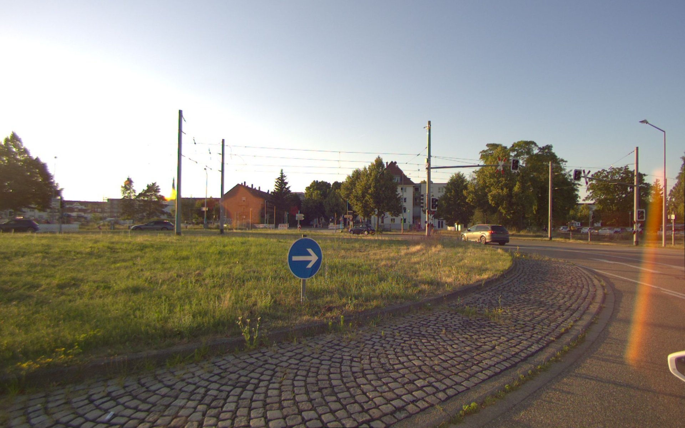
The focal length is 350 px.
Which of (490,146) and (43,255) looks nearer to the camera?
(43,255)

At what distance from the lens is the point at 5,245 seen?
11.1 meters

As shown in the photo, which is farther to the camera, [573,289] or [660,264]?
[660,264]

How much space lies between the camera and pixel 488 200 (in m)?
47.8

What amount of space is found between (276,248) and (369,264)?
153 inches

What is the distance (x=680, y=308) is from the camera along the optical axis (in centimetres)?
620

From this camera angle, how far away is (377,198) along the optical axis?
56.7 metres

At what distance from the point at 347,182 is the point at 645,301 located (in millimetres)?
64208

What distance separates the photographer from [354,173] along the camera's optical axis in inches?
2714

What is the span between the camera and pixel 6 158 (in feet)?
178

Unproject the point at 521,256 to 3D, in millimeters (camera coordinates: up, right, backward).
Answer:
(-1503, 6820, -13574)

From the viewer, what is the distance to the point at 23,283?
593 centimetres

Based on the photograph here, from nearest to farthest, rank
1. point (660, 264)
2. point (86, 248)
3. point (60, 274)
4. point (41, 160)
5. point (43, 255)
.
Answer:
point (60, 274) < point (43, 255) < point (86, 248) < point (660, 264) < point (41, 160)

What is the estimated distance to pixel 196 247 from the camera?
38.0 ft

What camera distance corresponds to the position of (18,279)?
6.05 meters

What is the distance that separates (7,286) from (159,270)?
7.43 ft

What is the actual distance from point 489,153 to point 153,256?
2050 inches

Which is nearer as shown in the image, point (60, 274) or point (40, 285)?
point (40, 285)

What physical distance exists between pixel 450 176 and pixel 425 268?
5564 centimetres

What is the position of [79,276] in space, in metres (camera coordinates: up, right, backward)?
(-1.06, -4.92, -6.51)

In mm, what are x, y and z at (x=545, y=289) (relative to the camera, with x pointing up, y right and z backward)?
(-1432, 4075, -7140)

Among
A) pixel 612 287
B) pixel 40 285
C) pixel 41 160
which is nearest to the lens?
pixel 40 285

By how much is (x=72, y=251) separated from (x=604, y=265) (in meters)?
17.2
